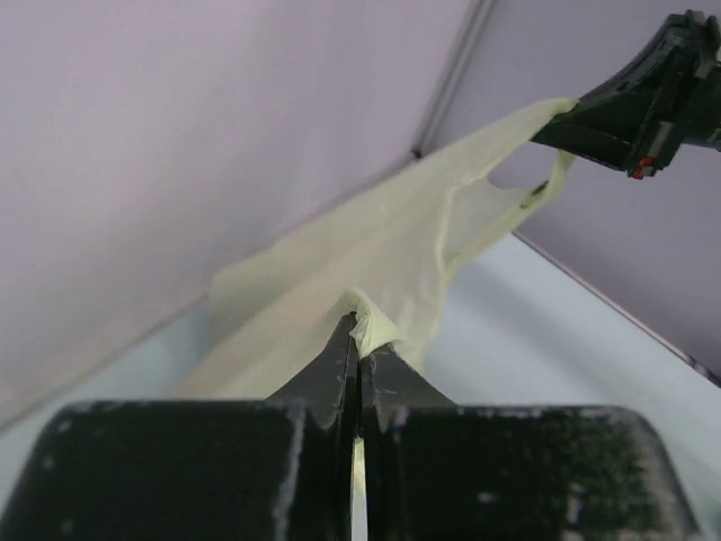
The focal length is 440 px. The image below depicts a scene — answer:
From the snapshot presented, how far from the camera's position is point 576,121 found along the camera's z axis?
35.5 cm

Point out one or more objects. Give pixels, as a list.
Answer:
- bag [372,248]

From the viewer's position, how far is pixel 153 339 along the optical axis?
1.780 feet

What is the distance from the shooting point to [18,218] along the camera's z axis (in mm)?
330

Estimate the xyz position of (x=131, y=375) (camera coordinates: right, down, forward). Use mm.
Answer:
(-271, 119, 509)

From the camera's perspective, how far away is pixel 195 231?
51.6 cm

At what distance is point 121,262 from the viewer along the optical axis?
0.449 metres

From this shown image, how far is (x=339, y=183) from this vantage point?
29.49 inches

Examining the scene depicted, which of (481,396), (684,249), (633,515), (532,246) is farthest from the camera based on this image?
(532,246)

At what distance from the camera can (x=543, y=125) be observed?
36.4 centimetres

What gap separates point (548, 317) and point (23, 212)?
2.349 feet

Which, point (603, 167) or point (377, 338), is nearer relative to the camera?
point (377, 338)

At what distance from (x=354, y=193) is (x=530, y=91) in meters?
0.355

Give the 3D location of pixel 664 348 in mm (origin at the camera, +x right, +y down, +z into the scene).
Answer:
(535, 133, 778)

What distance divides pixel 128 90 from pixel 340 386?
0.344 metres

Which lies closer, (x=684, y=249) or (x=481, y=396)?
(x=481, y=396)

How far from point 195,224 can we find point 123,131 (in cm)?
16.6

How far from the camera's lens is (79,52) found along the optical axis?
0.289 meters
